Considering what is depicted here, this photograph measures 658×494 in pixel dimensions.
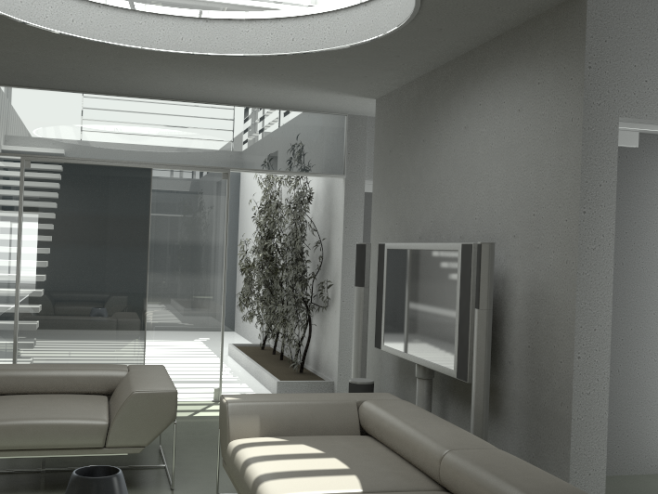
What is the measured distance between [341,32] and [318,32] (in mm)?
197

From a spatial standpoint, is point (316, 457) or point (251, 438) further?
point (251, 438)

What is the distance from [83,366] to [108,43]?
2108 mm

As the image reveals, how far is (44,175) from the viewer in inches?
277

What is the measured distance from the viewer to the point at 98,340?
7.17 meters

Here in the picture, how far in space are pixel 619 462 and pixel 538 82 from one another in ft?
6.64

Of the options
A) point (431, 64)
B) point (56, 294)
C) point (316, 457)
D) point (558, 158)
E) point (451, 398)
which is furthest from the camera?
point (56, 294)

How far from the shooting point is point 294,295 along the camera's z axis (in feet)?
27.0

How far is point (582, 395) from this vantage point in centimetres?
398

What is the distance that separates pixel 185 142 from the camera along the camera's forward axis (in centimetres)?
740

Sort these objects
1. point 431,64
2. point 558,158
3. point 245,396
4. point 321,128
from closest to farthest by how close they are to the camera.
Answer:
point 558,158, point 245,396, point 431,64, point 321,128

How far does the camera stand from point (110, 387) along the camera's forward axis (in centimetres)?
527

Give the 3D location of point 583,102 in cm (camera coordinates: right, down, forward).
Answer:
(122, -70, 397)

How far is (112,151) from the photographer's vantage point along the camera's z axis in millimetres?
7230

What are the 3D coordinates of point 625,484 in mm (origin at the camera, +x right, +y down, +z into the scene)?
(1522, 1219, 4241)

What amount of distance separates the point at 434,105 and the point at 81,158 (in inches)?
126

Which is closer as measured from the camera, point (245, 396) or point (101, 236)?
point (245, 396)

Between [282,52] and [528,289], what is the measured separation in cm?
232

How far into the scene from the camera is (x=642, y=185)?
14.0 ft

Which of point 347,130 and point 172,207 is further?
point 347,130

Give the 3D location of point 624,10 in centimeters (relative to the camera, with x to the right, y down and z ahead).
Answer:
(144, -115, 403)

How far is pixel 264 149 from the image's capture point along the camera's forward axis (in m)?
7.60

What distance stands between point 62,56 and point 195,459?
9.68ft
